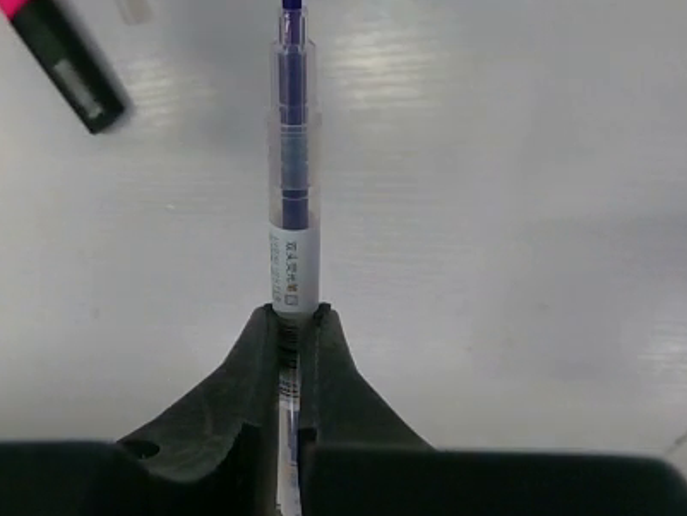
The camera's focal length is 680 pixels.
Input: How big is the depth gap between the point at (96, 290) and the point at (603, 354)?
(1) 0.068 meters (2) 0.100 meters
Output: (1) 0.068 meters
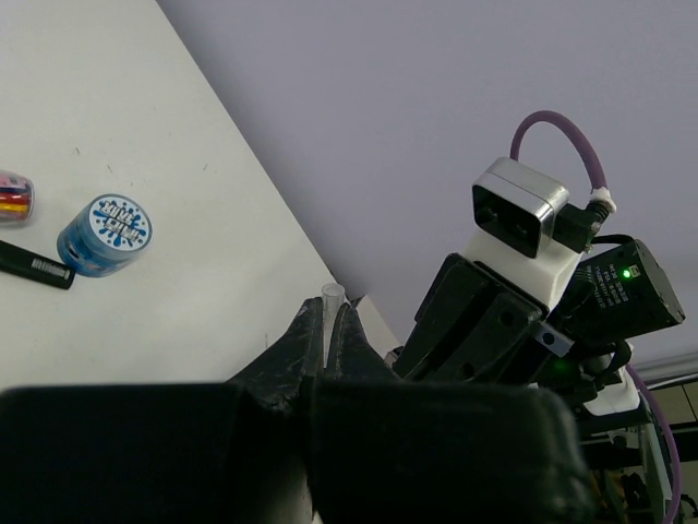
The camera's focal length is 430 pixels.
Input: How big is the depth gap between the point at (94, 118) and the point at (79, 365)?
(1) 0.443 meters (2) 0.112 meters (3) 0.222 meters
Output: (2) 0.112 meters
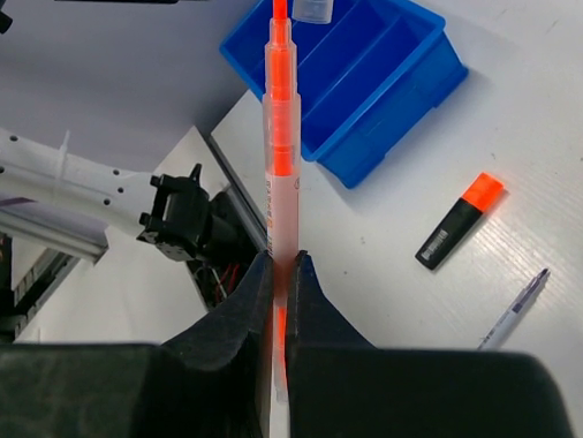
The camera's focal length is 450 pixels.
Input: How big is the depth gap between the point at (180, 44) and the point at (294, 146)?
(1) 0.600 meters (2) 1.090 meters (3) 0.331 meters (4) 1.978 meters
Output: (1) 0.600 meters
